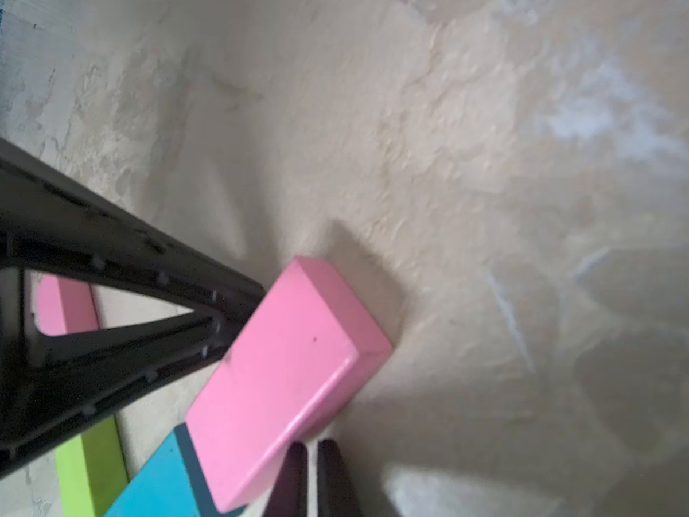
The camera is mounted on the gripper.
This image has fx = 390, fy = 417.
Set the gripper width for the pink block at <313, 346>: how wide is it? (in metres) 0.032 m
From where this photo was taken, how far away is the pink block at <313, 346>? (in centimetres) 9.0 cm
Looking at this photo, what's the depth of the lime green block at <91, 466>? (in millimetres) 152 mm
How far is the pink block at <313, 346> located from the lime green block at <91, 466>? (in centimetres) 12.2 cm
